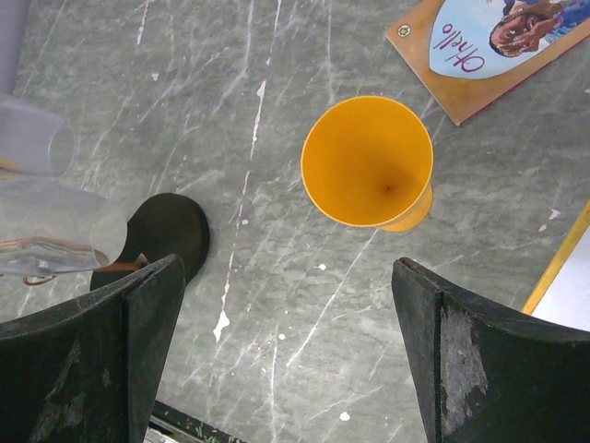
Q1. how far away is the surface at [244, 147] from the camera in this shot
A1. ~17.7 inches.

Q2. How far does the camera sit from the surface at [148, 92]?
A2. ~20.3 inches.

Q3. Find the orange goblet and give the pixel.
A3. [368, 161]

